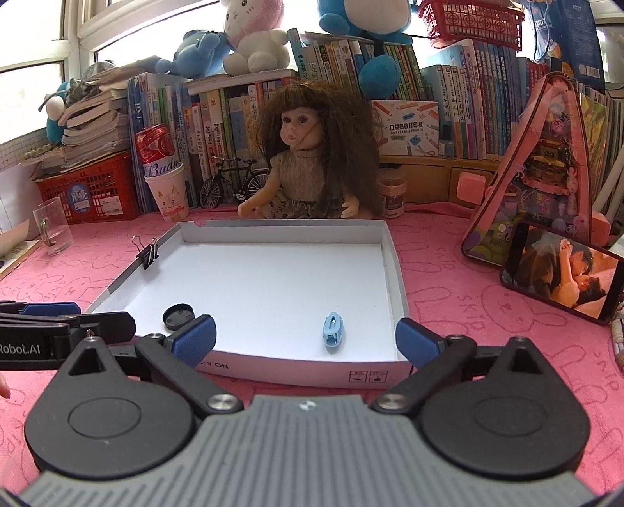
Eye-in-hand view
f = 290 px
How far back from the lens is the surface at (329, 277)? About 325 mm
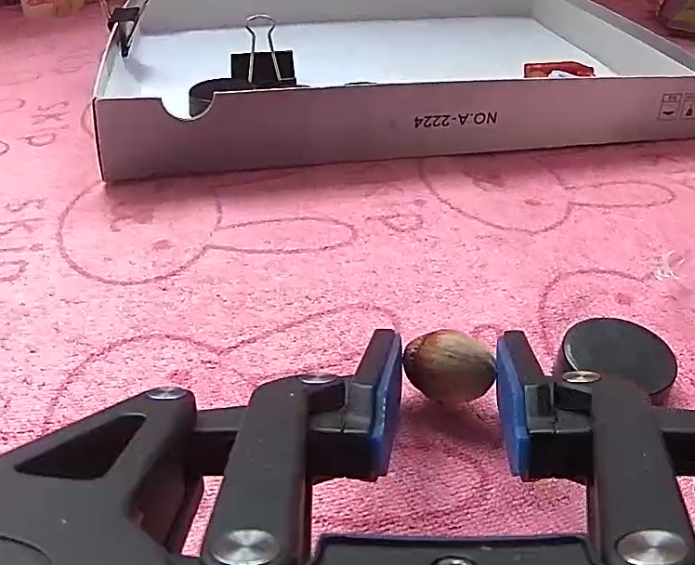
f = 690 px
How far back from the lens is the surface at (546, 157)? About 299 mm
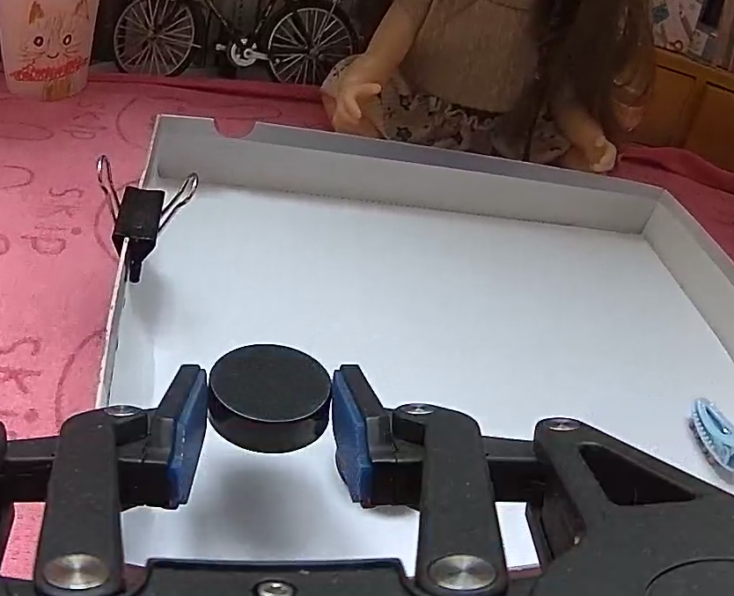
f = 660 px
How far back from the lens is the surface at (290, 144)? About 316 mm
